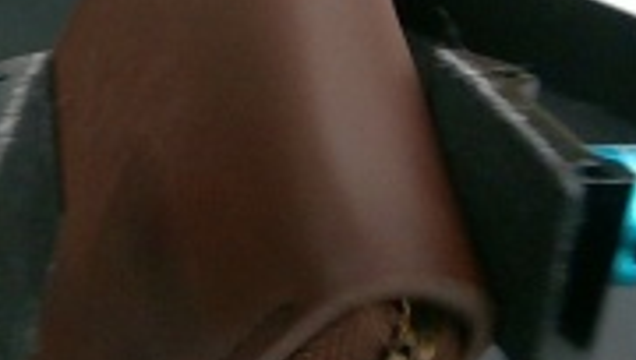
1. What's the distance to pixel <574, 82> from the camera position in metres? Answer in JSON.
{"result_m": 0.178}
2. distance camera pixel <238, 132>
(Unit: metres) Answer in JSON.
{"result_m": 0.088}
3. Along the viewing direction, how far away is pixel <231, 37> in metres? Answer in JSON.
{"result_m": 0.093}
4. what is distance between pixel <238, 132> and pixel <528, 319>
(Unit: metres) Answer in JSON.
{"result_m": 0.036}
